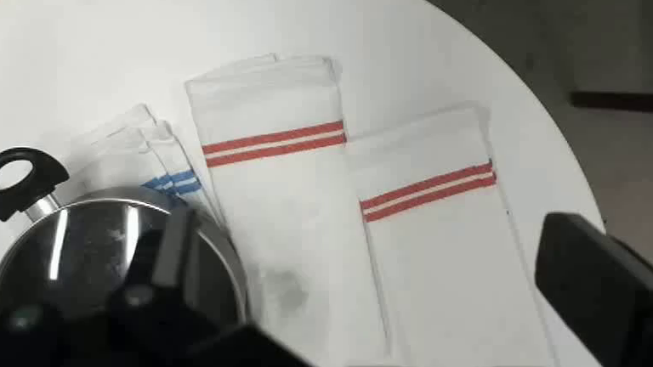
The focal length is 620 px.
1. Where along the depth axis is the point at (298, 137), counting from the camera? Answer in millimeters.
~660 millimeters.
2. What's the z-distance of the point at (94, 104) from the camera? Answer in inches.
~25.5 inches.
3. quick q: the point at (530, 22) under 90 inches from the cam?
Yes.
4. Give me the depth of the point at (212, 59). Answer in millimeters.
~647 millimeters.
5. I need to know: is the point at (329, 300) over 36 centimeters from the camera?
Yes.
